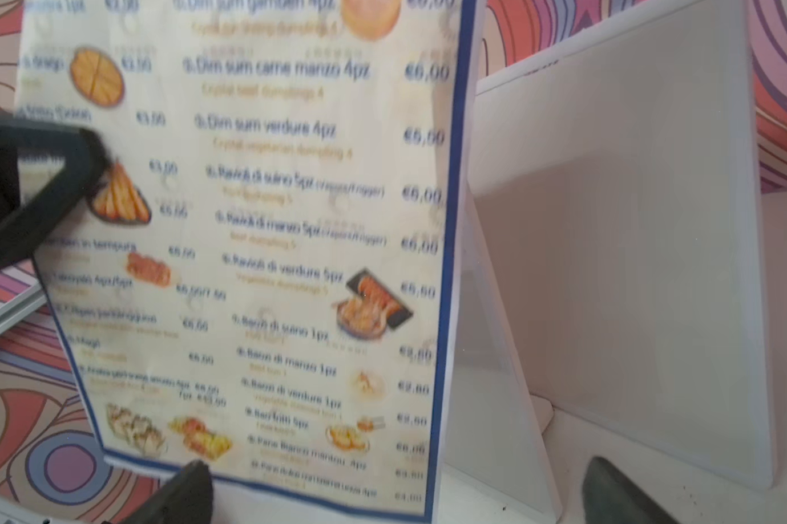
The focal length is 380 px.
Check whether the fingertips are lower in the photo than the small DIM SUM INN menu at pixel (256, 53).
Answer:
Yes.
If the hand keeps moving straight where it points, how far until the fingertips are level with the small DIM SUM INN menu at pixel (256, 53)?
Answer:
Something like 0.097 m.
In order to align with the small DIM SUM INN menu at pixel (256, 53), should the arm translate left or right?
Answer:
Pretty sure it's left.
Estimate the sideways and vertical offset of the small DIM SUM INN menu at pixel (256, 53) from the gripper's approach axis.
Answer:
The gripper should go 0.055 m to the left and 0.089 m up.
